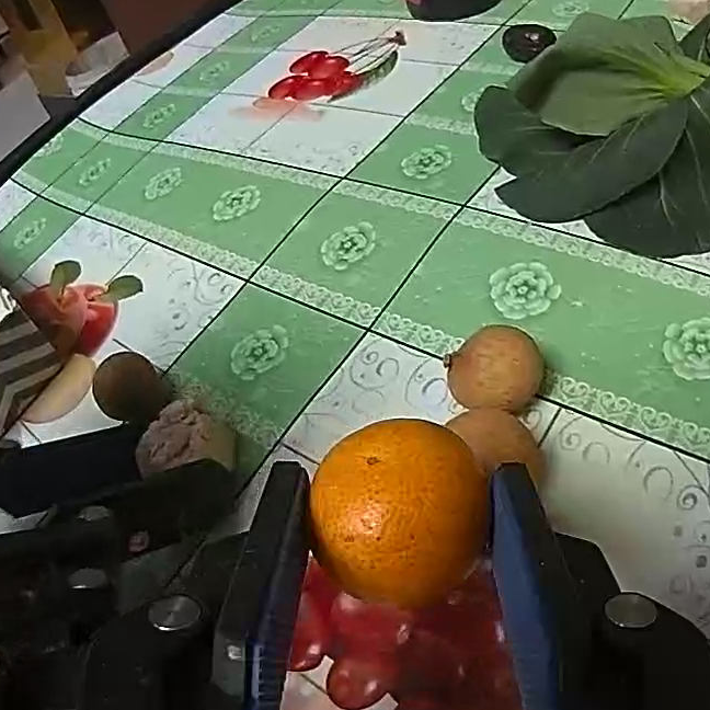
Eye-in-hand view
Could a parallel gripper set to 5.7 centimeters close around the orange located at column 396, row 495?
(A) No (B) Yes
Answer: (B)
What's the distance from my viewpoint to the orange located at column 396, row 495?
(A) 10.4 centimeters (B) 5.6 centimeters
Answer: (A)
